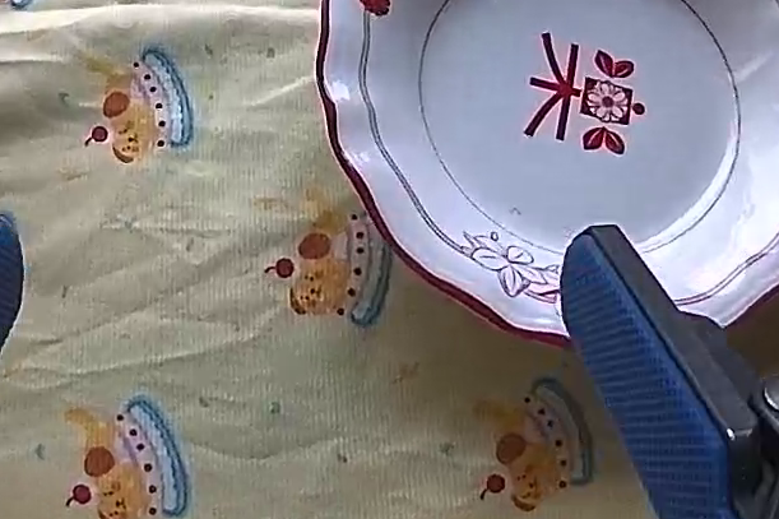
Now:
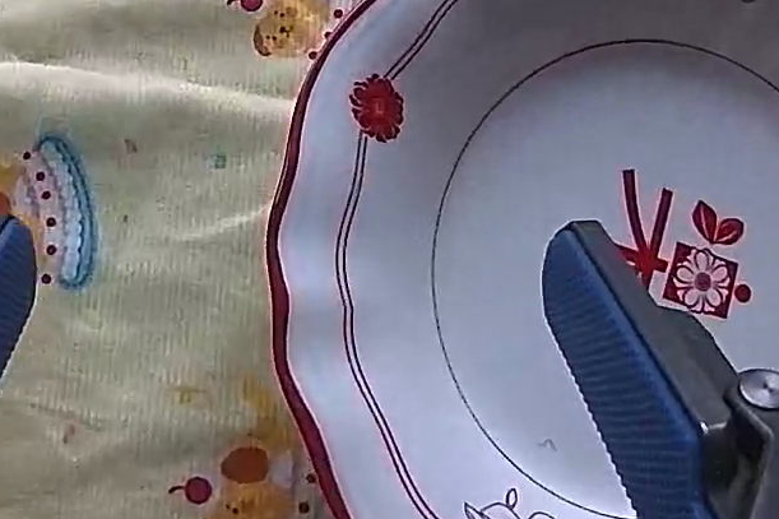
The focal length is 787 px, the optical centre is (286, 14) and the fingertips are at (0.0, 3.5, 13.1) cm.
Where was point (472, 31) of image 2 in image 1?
out of view
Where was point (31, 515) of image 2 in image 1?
[167, 308]
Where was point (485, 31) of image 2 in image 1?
out of view
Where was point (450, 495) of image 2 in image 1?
[456, 229]
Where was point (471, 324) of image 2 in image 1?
[452, 135]
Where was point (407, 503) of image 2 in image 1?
[430, 232]
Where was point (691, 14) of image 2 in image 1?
out of view
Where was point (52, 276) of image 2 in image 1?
[164, 144]
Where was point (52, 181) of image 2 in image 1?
[156, 79]
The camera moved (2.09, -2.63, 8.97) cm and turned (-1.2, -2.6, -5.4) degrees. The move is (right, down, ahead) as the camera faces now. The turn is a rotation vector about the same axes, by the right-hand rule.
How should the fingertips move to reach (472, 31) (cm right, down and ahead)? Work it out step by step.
Same point in image 1: out of view, so can't triangulate
Depth by eye ≈ 16.9 cm
Right of the camera = (x - centre x) · depth / focal length = (472 - 286) · 16.9 / 787 = 4.0 cm
Down from the camera = (y - centre y) · depth / focal length = (31 - 14) · 16.9 / 787 = 0.4 cm
Offset = (right, down, depth) - fingertips = (4.0, 0.4, 16.9) - (0.0, 3.5, 13.1) = (4.0, -3.1, 3.8) cm
Would the fingertips close on that exact spot? no
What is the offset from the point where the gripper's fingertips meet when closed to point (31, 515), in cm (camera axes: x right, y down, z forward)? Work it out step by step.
Same point in image 1: (167, 308)
Lens distortion: too large to triangulate
Depth by eye ≈ 13.6 cm
Right of the camera ≈ -5.4 cm
Down from the camera ≈ 10.7 cm
Offset = (right, down, depth) - fingertips = (-5.4, 10.7, 13.6) - (0.0, 3.5, 13.1) = (-5.4, 7.2, 0.5) cm
Would the fingertips close on that exact spot? no
